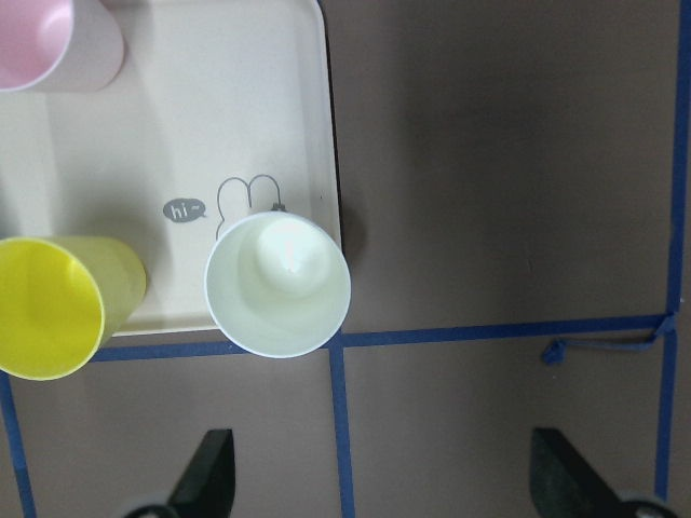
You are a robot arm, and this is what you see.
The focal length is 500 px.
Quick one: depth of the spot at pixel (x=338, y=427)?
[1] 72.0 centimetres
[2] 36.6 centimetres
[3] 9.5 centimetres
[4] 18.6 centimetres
[2] 36.6 centimetres
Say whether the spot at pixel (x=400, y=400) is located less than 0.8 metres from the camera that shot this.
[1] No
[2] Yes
[2] Yes
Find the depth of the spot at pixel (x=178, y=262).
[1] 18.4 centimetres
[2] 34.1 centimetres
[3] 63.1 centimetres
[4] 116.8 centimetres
[2] 34.1 centimetres
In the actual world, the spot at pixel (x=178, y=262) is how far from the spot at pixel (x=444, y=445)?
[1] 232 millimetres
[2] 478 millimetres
[1] 232 millimetres
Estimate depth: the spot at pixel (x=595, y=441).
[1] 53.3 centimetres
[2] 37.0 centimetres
[2] 37.0 centimetres
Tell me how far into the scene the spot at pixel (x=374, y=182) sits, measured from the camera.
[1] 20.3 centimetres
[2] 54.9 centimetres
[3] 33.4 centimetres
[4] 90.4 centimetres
[3] 33.4 centimetres
